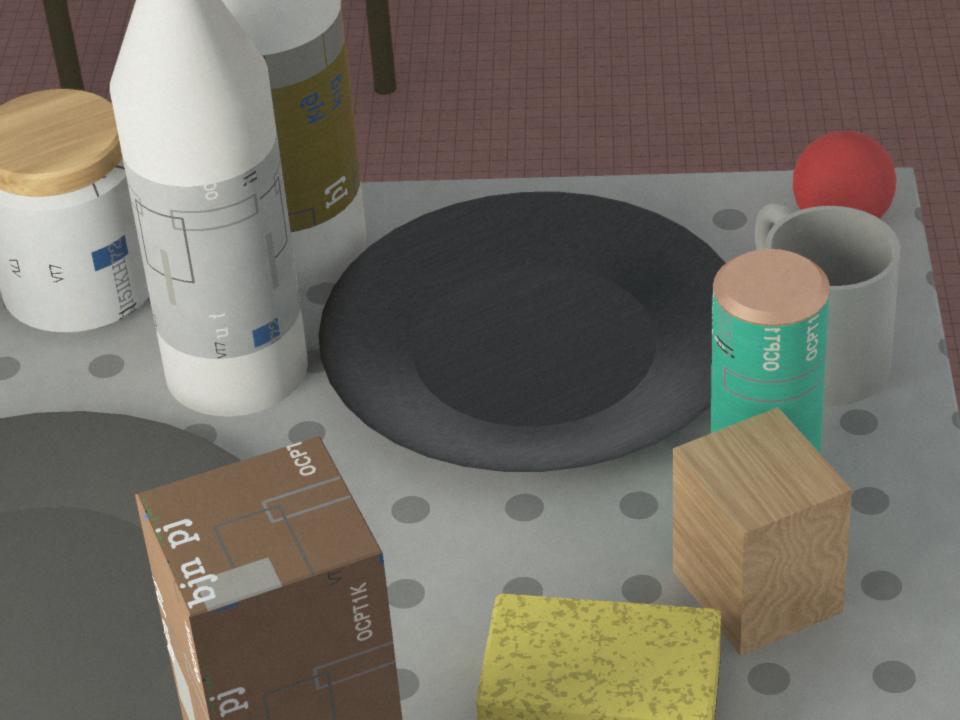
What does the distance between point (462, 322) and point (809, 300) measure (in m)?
0.257

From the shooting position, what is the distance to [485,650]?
1.084m

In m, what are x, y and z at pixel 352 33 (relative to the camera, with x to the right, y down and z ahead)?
(-0.165, -0.421, 3.013)

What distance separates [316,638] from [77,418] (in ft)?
1.177

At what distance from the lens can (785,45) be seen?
2.939 metres

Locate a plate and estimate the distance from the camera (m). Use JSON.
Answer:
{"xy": [525, 331], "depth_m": 1.246}

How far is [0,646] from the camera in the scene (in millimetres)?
1097

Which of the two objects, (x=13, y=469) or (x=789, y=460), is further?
(x=13, y=469)

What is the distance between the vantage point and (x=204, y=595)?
33.45 inches

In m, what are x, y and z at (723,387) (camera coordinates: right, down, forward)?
(0.114, 0.013, 1.088)

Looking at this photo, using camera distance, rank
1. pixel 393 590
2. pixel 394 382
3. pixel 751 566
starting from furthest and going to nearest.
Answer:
pixel 394 382 → pixel 393 590 → pixel 751 566

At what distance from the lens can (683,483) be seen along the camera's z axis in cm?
106.5

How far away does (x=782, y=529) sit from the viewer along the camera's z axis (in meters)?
1.030

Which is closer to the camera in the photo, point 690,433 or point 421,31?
point 690,433

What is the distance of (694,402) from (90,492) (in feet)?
1.006

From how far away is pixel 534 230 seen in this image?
4.260ft

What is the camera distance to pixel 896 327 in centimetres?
123.8

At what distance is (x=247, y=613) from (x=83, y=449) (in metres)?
0.353

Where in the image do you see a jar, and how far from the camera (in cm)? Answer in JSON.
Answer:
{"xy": [66, 214], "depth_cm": 121.2}
